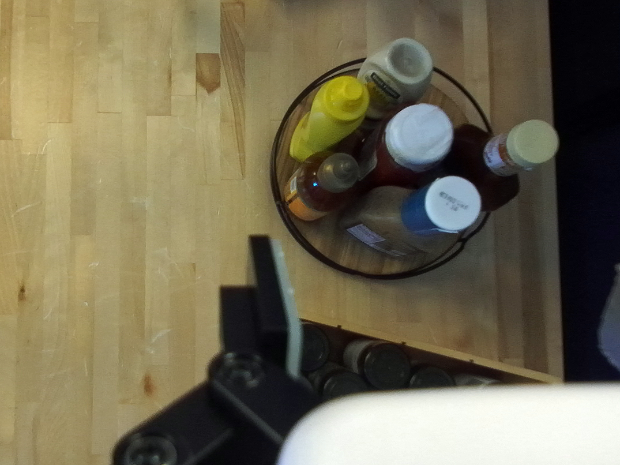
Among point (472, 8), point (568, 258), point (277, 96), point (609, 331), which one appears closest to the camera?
point (609, 331)

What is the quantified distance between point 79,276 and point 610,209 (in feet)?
2.35

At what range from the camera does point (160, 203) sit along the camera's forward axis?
666 millimetres

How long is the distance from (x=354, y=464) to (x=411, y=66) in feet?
1.69

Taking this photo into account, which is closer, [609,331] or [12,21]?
[609,331]

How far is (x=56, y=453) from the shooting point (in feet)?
2.03

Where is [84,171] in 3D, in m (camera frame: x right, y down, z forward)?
(-0.254, -0.069, 0.654)

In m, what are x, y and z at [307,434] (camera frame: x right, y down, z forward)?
(-0.001, 0.030, 0.089)

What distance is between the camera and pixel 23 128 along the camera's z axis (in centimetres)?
64.6

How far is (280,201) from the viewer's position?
668mm

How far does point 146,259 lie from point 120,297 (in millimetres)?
51

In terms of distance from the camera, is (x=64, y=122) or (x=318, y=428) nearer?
(x=318, y=428)

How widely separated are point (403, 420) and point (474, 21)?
2.419 ft

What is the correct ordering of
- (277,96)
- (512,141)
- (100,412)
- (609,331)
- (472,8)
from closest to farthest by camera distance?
(609,331) → (512,141) → (100,412) → (277,96) → (472,8)

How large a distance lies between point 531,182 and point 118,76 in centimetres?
48.7

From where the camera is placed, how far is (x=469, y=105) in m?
0.74

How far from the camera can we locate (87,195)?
652mm

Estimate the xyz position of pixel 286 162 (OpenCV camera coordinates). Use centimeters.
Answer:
(-2.8, -7.7, 67.6)

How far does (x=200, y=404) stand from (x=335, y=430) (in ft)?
0.11

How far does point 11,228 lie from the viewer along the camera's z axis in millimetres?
633

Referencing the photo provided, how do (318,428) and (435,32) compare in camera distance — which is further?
(435,32)

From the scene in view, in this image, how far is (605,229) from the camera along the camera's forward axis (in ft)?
3.02

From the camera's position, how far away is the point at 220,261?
672mm
